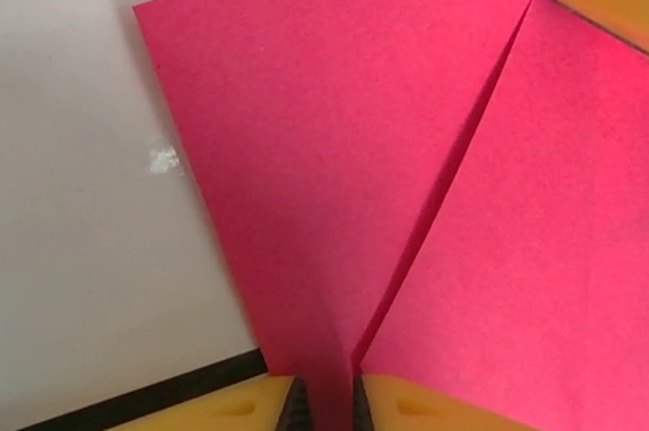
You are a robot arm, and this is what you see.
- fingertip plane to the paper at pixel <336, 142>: 15mm
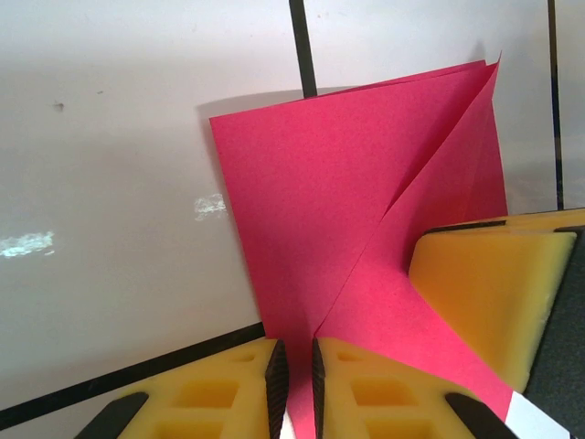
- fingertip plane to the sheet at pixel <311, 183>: 17mm
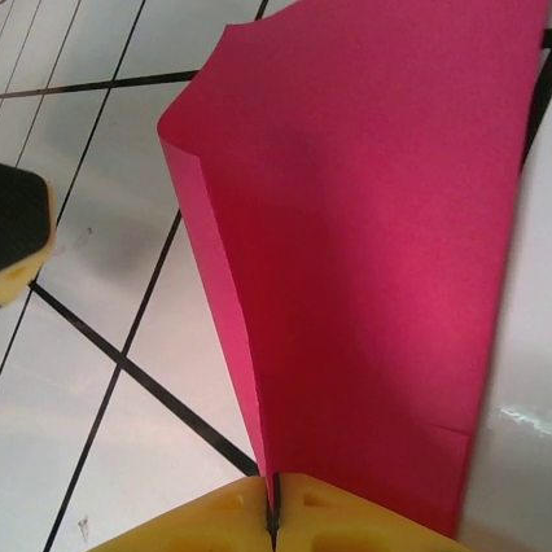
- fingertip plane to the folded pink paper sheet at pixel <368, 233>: 34mm
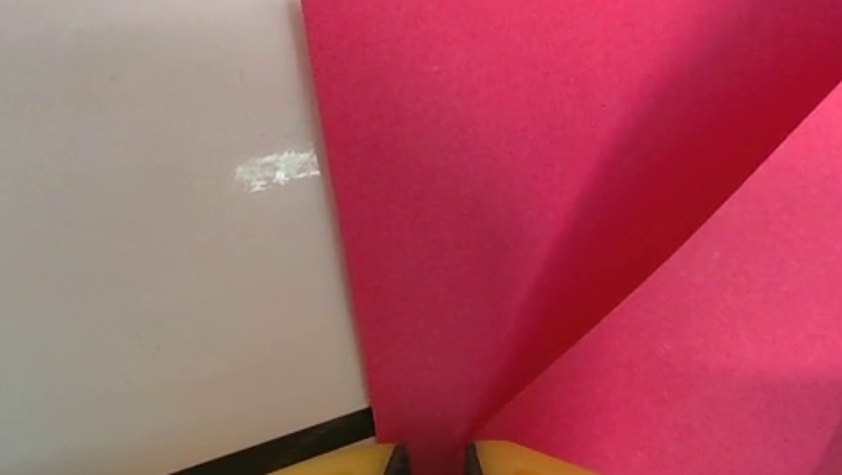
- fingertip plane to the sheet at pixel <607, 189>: 22mm
